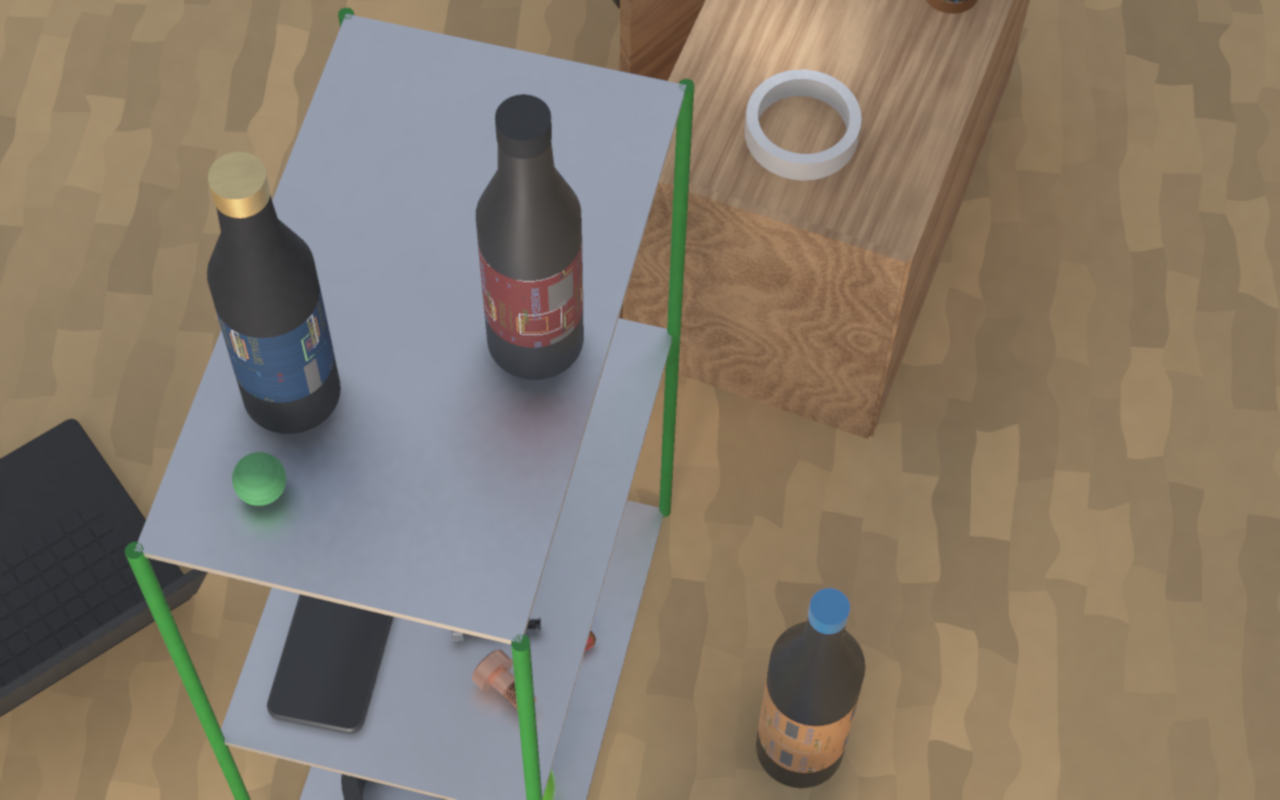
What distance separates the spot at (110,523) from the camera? Approximately 2.03 m.
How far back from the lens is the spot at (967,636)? About 2.00 m from the camera.
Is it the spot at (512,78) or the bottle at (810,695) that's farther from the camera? Looks like the bottle at (810,695).
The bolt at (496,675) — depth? 1.61 m from the camera.
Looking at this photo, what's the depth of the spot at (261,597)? 2.01 m from the camera.
